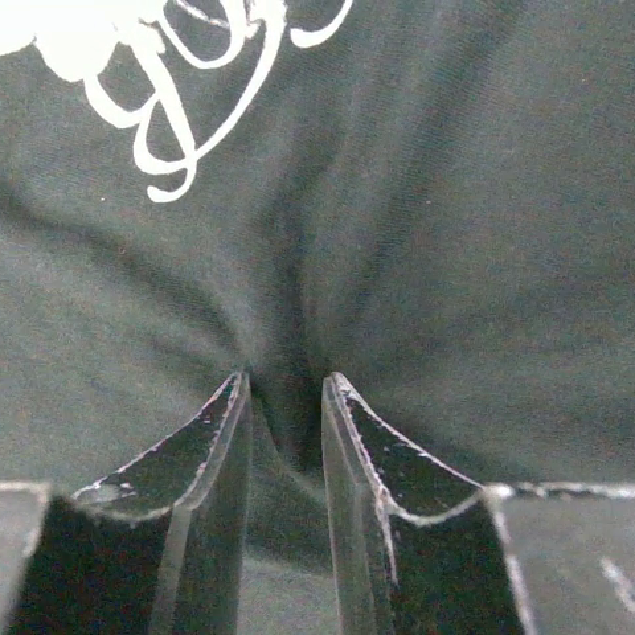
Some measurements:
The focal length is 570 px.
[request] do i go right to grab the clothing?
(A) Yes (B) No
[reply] (A)
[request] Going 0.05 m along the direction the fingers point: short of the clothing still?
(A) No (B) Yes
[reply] (A)
